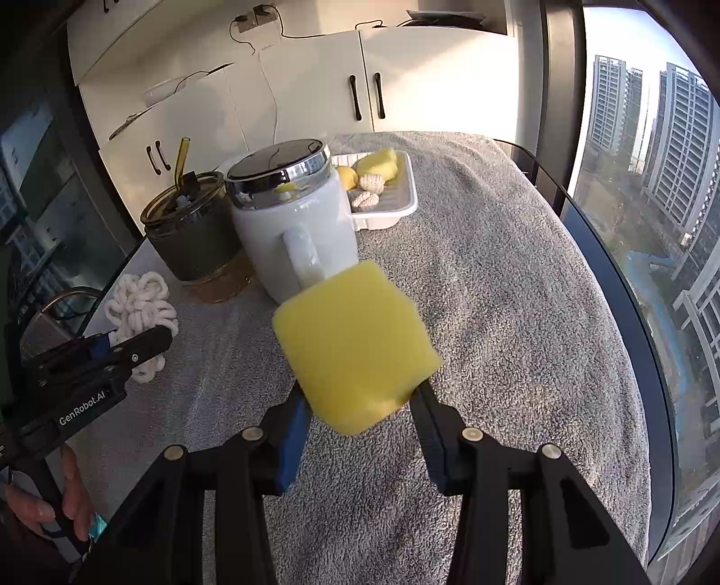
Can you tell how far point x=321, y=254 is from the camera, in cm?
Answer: 18.6 centimeters
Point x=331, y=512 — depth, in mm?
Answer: 128 millimeters
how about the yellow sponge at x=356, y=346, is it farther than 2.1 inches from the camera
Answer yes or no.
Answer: Yes
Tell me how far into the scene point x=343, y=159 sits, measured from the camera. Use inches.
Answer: 14.8 inches
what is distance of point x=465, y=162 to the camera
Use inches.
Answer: 15.1 inches
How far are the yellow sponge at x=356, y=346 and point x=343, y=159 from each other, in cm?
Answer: 36.4 centimeters
